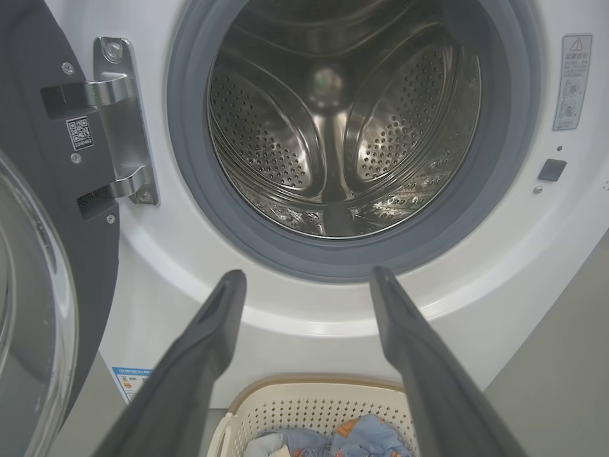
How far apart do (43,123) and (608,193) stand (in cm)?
46.7

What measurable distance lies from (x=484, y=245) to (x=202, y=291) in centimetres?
32.2

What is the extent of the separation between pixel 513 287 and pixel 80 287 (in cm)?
43.1

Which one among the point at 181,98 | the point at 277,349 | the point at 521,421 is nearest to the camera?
the point at 181,98

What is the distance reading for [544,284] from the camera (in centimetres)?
36.5

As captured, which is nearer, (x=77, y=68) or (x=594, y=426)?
(x=77, y=68)

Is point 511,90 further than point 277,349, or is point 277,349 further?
point 277,349

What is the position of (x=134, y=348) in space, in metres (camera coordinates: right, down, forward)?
(-0.213, 0.150, 0.403)

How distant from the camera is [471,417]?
0.210ft

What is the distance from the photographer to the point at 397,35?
0.475 metres

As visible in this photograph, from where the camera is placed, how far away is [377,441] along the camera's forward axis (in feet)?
1.462

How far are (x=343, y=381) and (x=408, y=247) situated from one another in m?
0.220

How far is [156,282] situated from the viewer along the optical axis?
1.104ft

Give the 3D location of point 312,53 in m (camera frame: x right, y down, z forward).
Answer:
(0.013, -0.288, 0.509)

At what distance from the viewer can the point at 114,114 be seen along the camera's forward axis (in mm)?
235

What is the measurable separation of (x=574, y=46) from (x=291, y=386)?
0.479 meters

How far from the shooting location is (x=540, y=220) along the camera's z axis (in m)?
0.329

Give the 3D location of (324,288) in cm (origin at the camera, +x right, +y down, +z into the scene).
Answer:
(2.4, 7.2, 38.1)

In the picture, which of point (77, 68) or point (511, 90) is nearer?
point (77, 68)

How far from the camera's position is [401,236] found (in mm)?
364

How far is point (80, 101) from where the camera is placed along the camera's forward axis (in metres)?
0.208

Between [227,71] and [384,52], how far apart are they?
0.839 feet

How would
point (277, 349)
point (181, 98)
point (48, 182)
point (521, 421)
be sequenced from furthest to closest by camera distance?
1. point (521, 421)
2. point (277, 349)
3. point (181, 98)
4. point (48, 182)
